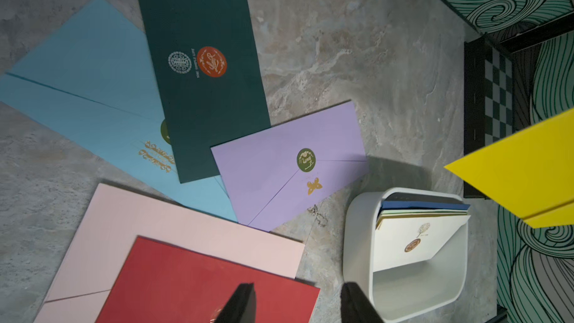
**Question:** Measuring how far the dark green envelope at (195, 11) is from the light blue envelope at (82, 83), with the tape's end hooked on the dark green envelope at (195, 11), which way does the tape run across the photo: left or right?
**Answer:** Left.

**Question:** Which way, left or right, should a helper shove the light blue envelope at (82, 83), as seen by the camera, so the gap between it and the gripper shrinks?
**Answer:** Right.

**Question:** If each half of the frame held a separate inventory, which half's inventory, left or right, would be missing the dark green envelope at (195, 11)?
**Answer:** Right.

